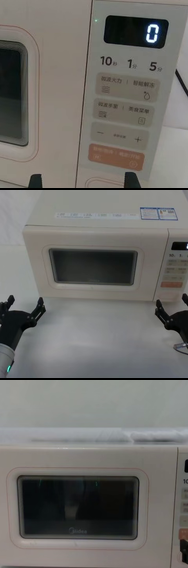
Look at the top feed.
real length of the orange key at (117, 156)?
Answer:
5.9 centimetres.
